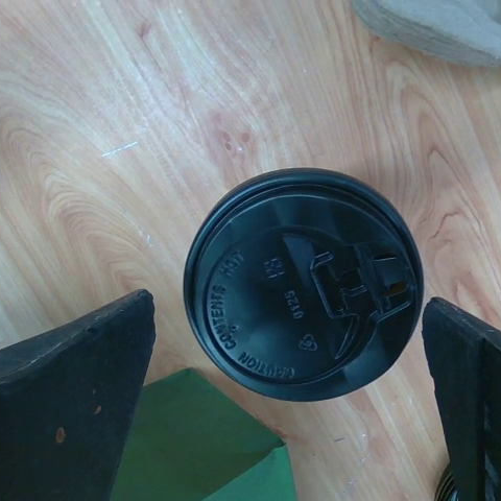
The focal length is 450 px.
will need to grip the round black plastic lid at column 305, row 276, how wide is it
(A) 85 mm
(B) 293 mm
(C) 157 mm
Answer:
A
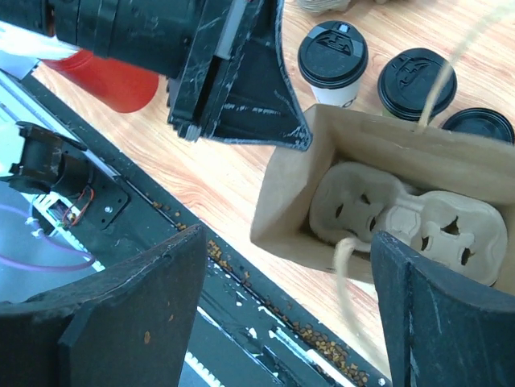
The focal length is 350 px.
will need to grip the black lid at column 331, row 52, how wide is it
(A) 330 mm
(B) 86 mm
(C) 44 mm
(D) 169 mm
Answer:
B
